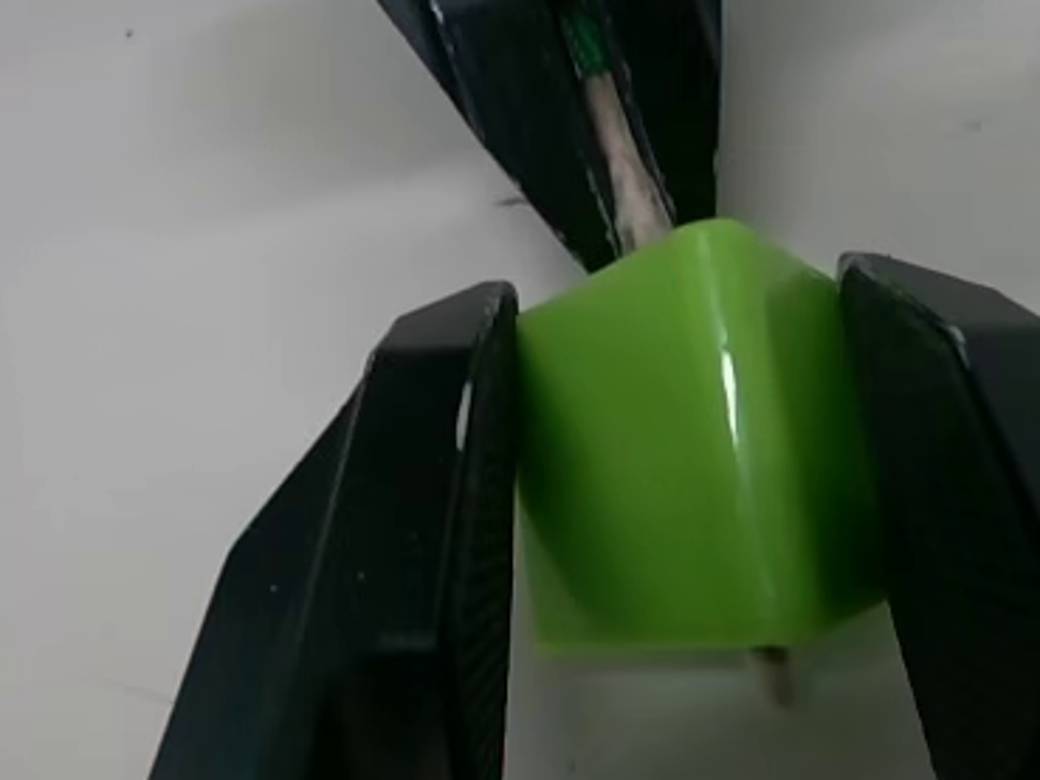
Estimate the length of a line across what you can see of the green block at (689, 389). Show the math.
Real span ≈ 3.0 cm
Edges: (677, 232), (709, 644)
Apparent span = √((709 − 677)² + (644 − 232)²) = 413 px
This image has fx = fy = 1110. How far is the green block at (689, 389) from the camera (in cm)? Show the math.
Depth = focal length × real span ÷ apparent span = 1110 × 3.0 ÷ 413 = 8.1 cm
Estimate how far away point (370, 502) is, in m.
0.07
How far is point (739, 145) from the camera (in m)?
0.11
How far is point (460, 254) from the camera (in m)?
0.11
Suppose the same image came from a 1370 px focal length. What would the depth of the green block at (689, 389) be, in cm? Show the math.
Depth = focal length × real span ÷ apparent span = 1370 × 3.0 ÷ 413 = 10.0 cm
